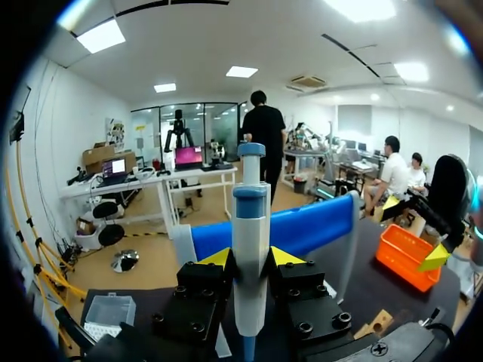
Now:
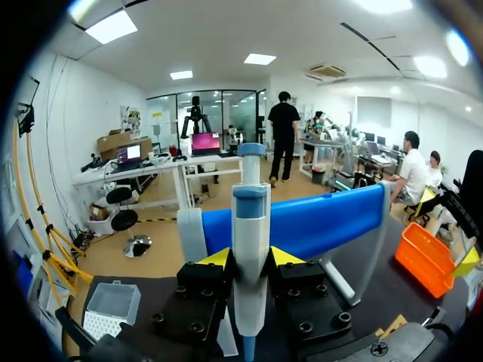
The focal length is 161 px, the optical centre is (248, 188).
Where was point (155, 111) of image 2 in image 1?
[139, 124]
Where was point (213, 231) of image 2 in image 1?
[203, 244]
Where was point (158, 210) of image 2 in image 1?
[144, 225]
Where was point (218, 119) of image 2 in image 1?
[200, 132]
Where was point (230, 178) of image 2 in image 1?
[213, 191]
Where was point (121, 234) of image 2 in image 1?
[108, 249]
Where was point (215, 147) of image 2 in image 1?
[197, 161]
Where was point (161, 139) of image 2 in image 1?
[145, 152]
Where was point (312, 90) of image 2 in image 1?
[293, 101]
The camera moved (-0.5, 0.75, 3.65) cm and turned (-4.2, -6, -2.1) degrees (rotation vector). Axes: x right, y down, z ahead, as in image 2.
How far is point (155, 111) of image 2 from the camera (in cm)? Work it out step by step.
In image 1: (139, 124)
Lens distortion: too large to triangulate
Estimated depth: about 437.5 cm
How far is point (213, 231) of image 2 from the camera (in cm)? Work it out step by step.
In image 1: (203, 244)
Lens distortion: small
Corrected for the turn = (203, 244) rotated by (4.2, 6, 2.1) degrees = (220, 229)
Parallax in x = 220 - 213 = 7 px, too small to triangulate
Estimated depth: about 12.8 cm
